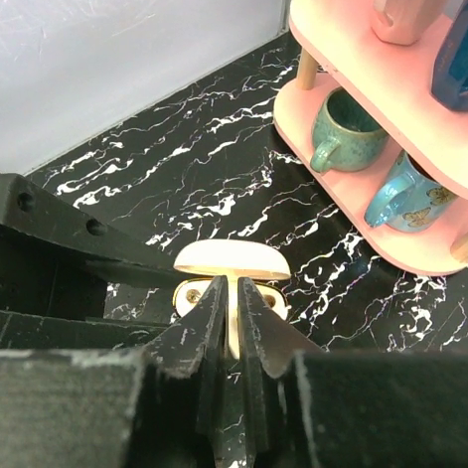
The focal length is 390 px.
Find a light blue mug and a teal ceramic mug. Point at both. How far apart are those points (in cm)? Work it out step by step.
Light blue mug: pixel (410, 200), depth ~ 45.7 cm
Teal ceramic mug: pixel (348, 139), depth ~ 49.7 cm
Difference across the image ~ 10.2 cm
Depth difference = 49.7 - 45.7 = 4.0 cm
Total distance = sqrt(difference across the image**2 + depth difference**2) = sqrt(10.2**2 + 4.0**2) = 11.0 cm
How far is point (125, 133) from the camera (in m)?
0.635
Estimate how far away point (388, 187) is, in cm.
44.0
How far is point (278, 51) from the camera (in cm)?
73.4
